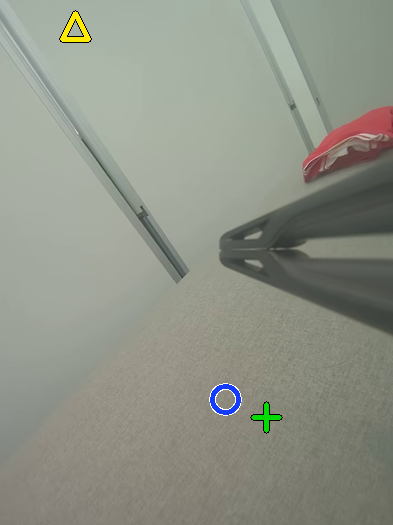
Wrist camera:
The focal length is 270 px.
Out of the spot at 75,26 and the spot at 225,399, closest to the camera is the spot at 225,399.
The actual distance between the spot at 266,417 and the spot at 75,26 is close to 896 millimetres.
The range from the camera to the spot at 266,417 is 193 millimetres.
